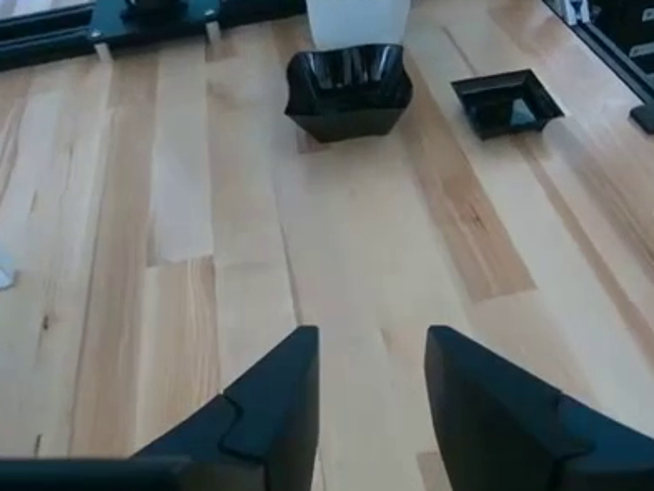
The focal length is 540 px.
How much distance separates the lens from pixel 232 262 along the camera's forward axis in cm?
33.2

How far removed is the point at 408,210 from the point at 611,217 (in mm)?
122

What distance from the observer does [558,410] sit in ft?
0.23

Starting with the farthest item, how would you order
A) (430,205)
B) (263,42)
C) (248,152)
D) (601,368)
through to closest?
(263,42), (248,152), (430,205), (601,368)

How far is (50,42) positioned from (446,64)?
1.236 feet

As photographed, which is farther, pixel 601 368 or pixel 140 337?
pixel 140 337

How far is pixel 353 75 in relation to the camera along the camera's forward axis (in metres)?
0.42

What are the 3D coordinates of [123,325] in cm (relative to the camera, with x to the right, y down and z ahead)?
(-11.7, 4.6, 30.8)

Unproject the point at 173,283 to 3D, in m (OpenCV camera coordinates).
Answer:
(-0.092, 0.023, 0.324)

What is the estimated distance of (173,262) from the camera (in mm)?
337

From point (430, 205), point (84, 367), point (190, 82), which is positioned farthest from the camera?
point (190, 82)

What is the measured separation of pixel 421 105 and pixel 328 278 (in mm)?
179

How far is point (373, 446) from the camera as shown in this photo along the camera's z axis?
9.73 inches

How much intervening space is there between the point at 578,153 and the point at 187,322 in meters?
0.28

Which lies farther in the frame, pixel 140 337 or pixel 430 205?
pixel 430 205

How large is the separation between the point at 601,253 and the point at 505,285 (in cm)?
6.1

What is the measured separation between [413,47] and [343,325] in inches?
11.54

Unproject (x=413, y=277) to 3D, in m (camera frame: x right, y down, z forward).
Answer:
(0.050, 0.018, 0.310)

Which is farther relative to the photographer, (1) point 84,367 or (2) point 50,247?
(2) point 50,247

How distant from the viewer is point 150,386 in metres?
0.28

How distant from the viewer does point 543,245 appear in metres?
0.32

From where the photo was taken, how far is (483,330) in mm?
282

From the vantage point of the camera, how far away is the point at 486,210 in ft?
1.11
